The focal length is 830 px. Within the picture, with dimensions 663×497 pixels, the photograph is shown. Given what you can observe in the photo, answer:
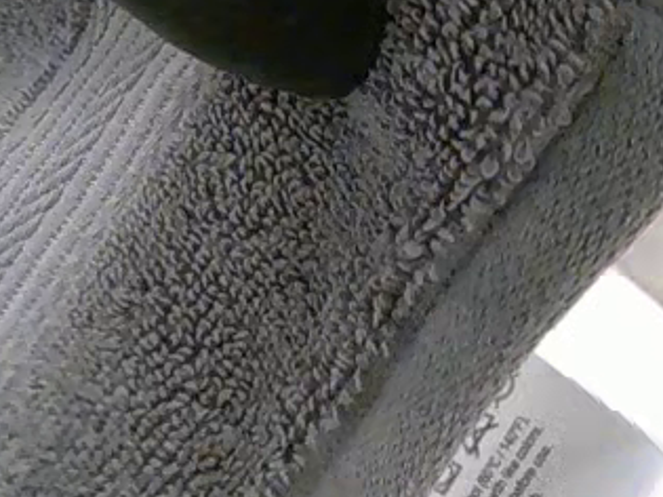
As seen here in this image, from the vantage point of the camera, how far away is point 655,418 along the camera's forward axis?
1.659 feet

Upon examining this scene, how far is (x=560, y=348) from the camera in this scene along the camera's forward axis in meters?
0.522

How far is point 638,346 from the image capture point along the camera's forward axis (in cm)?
57.3

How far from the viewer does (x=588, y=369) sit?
0.514 m
